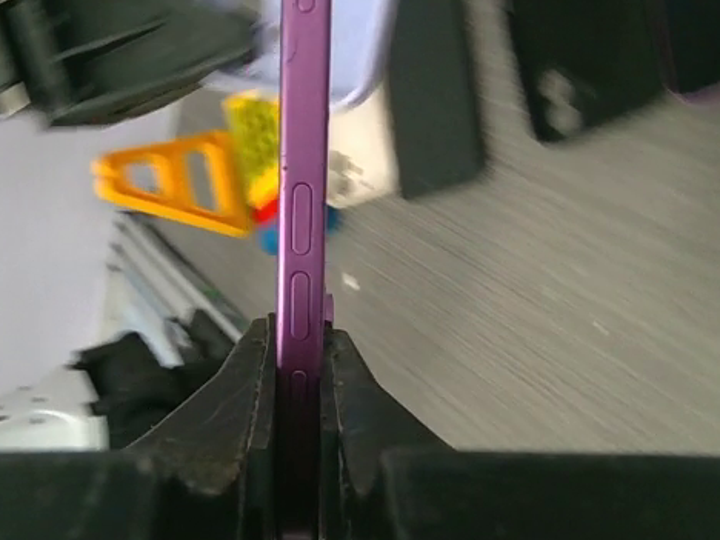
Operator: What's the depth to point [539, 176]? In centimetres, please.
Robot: 38.6
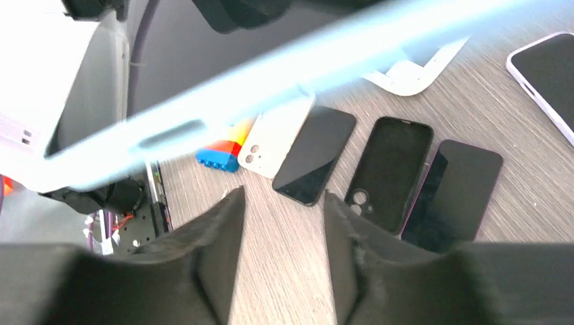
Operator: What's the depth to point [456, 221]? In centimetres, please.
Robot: 32.4
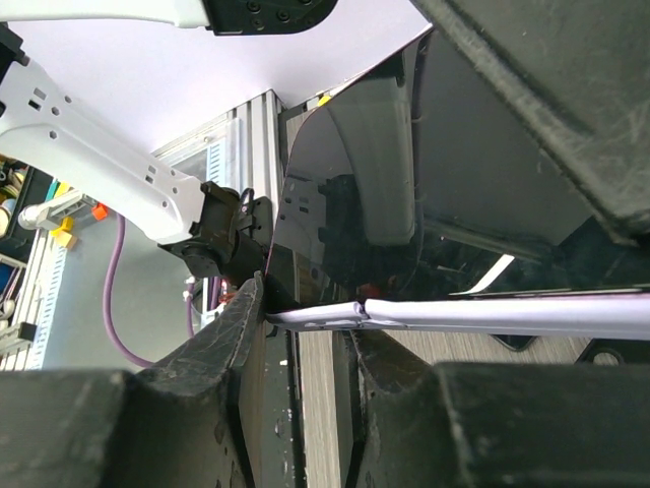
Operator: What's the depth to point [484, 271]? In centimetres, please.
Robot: 7.3
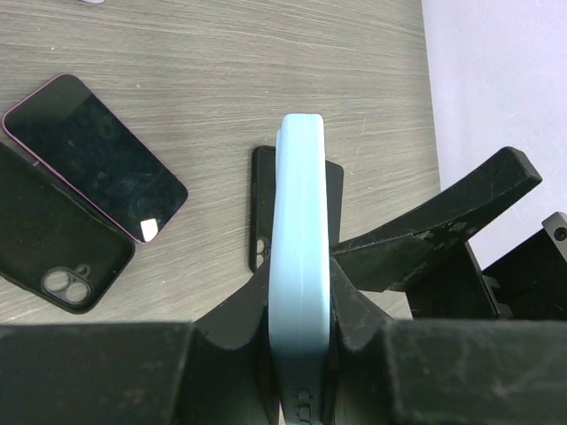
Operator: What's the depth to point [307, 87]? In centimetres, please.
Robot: 51.0
